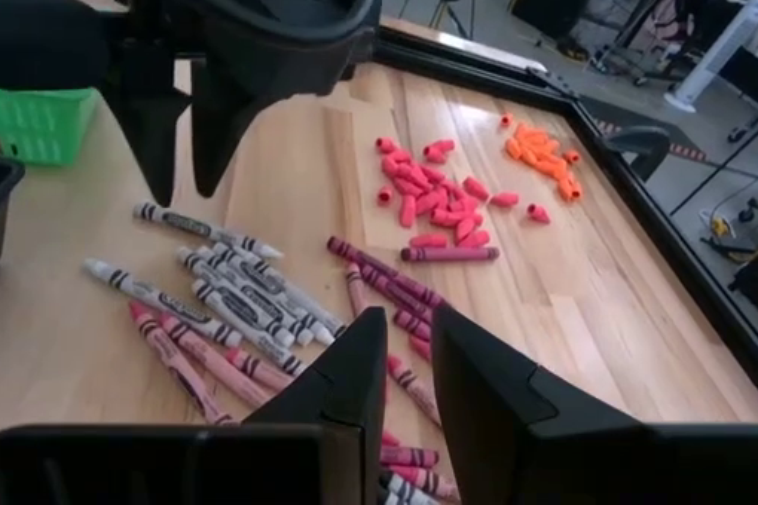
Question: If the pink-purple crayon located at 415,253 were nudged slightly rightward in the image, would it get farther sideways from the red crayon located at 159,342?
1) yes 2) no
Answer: 1) yes

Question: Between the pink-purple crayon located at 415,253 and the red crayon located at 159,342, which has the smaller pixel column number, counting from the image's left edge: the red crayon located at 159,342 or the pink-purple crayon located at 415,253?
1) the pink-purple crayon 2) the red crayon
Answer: 2) the red crayon

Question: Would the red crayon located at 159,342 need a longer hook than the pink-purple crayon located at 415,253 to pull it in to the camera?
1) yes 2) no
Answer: 2) no

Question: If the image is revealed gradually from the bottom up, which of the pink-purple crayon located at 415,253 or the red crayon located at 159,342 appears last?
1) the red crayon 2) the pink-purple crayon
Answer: 2) the pink-purple crayon

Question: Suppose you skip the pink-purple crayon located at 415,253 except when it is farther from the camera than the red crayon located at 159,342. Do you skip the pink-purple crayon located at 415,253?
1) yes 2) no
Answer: 2) no

